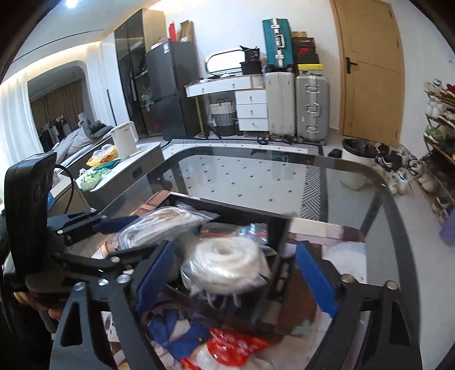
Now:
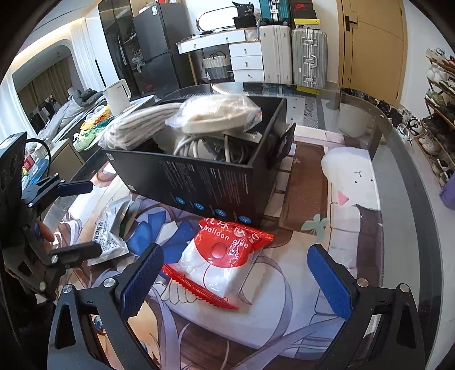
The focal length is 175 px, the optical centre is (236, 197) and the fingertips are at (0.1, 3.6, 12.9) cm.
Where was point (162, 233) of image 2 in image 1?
[176, 328]
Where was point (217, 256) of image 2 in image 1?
[225, 359]
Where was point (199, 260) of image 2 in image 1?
[211, 362]
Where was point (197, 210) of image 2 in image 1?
[206, 315]
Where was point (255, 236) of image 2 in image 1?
[254, 347]
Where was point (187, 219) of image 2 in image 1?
[198, 320]
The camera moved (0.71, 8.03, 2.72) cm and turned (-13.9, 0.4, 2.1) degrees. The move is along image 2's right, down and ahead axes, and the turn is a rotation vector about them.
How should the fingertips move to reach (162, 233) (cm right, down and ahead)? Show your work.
Match in image 1: (176, 328)
Lens distortion: too large to triangulate
Depth by eye ~ 15.9 cm
Right of the camera ~ -7.3 cm
Down from the camera ~ 3.5 cm
From the fingertips = (right, down, depth) - fingertips = (-7.3, 3.5, 15.9) - (0.1, 3.6, 12.9) = (-7.4, -0.1, 3.0) cm
Would closing now pinch that exact spot? no
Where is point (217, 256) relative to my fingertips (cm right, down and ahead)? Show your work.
Match in image 1: (225, 359)
Lens distortion: too large to triangulate
Depth by eye ~ 11.6 cm
Right of the camera ~ -1.3 cm
Down from the camera ~ 4.1 cm
From the fingertips = (right, down, depth) - fingertips = (-1.3, 4.1, 11.6) - (0.1, 3.6, 12.9) = (-1.4, 0.5, -1.3) cm
Would closing now pinch that exact spot? yes
